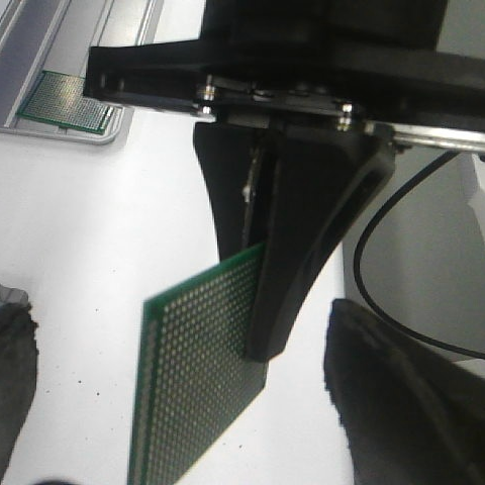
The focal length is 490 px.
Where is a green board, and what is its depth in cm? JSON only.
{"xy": [56, 101], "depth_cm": 44.0}
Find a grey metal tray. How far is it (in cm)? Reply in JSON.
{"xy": [39, 34], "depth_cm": 48.9}
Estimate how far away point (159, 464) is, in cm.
13.5
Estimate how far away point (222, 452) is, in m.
0.29
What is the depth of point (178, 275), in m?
0.35
